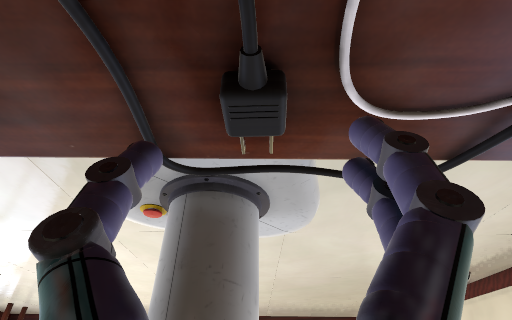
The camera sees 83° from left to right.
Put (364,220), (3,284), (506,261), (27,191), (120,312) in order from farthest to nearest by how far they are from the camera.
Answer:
(3,284) > (506,261) > (364,220) > (27,191) > (120,312)

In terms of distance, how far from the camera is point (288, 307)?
2.970 metres

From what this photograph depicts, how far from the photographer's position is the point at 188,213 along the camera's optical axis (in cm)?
41.3

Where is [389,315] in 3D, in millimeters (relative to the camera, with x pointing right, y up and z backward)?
(18, -20, -38)

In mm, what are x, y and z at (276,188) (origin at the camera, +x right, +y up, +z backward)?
(33, -45, -460)

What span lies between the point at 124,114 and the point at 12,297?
355.5 cm

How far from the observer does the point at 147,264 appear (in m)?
1.736

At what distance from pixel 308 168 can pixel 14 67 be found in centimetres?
14.2

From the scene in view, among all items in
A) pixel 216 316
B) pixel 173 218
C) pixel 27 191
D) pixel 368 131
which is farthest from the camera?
pixel 27 191

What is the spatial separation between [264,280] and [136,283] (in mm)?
955

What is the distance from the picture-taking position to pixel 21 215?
1175mm

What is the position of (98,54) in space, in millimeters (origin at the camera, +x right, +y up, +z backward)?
(-56, 38, -103)

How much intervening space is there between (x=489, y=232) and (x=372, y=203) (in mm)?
1592

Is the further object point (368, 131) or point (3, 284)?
point (3, 284)

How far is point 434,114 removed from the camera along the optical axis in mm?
122

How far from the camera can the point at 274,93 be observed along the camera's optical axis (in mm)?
99

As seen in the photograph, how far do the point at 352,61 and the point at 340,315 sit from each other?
12.837 feet

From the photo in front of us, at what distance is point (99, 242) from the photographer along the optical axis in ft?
0.209

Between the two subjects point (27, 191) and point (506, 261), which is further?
point (506, 261)

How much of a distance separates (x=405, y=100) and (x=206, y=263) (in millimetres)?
319

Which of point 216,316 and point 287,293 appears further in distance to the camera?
point 287,293

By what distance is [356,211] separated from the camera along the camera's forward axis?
3.674 feet

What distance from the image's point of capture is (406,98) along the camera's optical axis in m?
0.119
